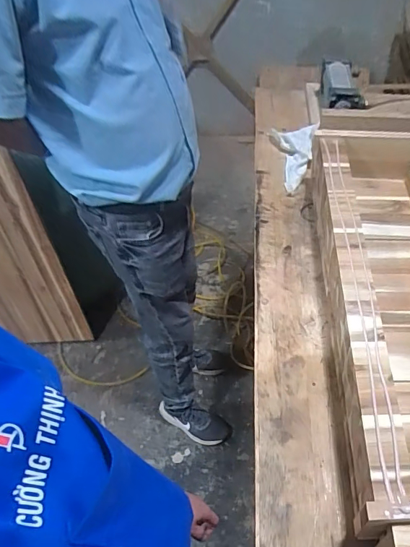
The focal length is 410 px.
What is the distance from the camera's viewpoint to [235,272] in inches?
82.19

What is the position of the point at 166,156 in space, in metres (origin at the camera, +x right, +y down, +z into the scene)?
(-0.054, -0.194, 0.932)

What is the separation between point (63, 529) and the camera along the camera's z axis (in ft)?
0.654

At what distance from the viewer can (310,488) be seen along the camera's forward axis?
494mm

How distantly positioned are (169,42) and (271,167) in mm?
304

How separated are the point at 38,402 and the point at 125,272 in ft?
2.717

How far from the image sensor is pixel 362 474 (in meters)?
0.430

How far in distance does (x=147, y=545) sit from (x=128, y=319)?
1.652m

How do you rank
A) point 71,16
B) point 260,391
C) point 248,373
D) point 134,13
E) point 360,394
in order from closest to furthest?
point 360,394 → point 260,391 → point 71,16 → point 134,13 → point 248,373

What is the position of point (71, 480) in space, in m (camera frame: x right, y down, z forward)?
(-0.074, 0.117, 0.223)

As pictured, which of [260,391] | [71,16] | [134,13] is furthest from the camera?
[134,13]

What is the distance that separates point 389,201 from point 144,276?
1.898ft

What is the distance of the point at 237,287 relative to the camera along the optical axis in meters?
1.910

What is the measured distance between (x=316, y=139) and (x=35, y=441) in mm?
857

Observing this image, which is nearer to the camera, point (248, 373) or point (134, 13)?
point (134, 13)

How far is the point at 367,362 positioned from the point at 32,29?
2.206ft

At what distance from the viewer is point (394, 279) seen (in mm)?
751

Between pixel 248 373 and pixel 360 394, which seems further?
pixel 248 373

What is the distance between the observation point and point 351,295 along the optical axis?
607mm

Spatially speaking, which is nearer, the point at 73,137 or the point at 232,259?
the point at 73,137

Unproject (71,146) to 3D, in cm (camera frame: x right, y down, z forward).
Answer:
(-21.5, -19.0, 90.4)

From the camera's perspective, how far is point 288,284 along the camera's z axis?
0.800 m

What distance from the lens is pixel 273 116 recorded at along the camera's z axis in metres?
1.207
